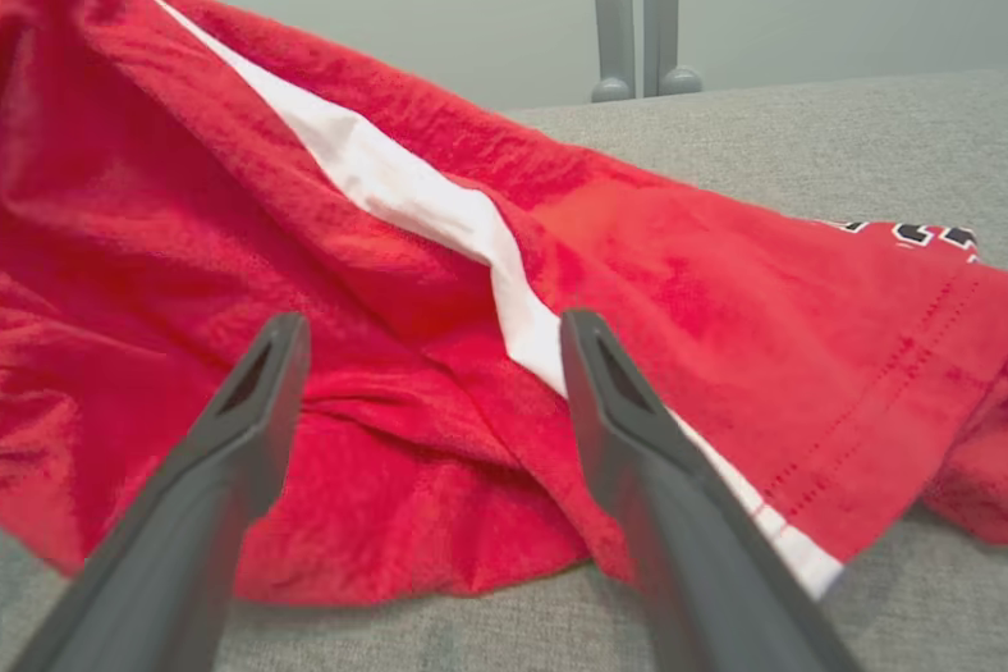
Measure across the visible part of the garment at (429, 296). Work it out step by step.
Actual size ~ 15.8 cm
Edge pixels: (332, 605), (488, 111)
Apparent size = sqrt((488 - 332)**2 + (605 - 111)**2) = 518 px
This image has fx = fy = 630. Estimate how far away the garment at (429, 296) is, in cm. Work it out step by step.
Depth = focal length * actual size / apparent size = 630 * 15.8 / 518 = 19.2 cm
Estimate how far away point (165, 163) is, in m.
0.175
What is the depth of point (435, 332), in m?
0.194
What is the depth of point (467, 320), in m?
0.191
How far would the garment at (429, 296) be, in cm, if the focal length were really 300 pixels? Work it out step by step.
Depth = focal length * actual size / apparent size = 300 * 15.8 / 518 = 9.2 cm
